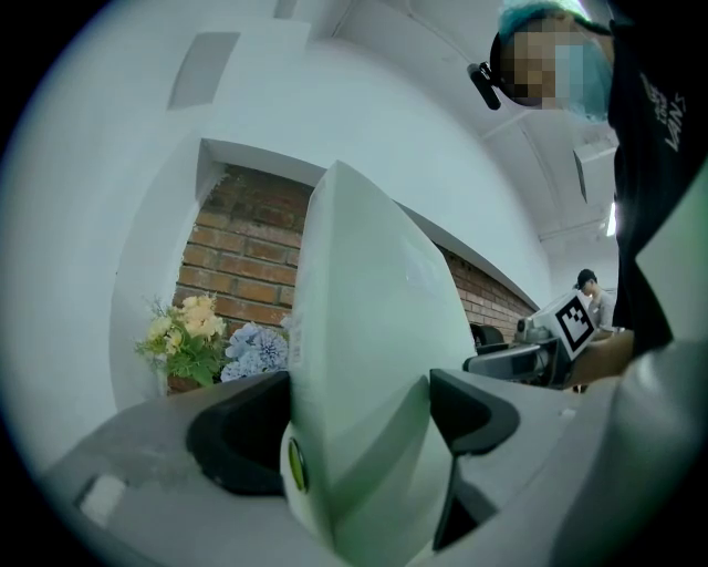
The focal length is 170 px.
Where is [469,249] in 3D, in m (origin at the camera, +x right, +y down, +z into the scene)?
(0.501, -0.170, 0.665)

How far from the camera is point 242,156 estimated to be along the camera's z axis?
1.085ft

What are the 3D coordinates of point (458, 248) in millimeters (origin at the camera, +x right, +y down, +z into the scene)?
(454, -176, 685)

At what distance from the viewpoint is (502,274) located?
2.735ft

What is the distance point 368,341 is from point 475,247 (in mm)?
809

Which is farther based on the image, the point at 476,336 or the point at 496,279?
the point at 496,279

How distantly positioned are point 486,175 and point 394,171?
1.033 metres

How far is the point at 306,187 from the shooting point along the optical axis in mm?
505

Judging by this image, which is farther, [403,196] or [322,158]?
[403,196]

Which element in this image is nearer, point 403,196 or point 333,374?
point 333,374

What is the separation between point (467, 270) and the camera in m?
0.864

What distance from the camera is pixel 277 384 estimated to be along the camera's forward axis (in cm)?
7.7

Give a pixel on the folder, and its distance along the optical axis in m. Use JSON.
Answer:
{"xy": [370, 366], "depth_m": 0.089}

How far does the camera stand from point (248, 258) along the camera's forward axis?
41.4cm

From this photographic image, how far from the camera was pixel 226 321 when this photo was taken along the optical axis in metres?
0.370

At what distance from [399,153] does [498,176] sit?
1.371 meters

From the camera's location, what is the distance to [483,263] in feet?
2.499

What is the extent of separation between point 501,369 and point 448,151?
106.9cm
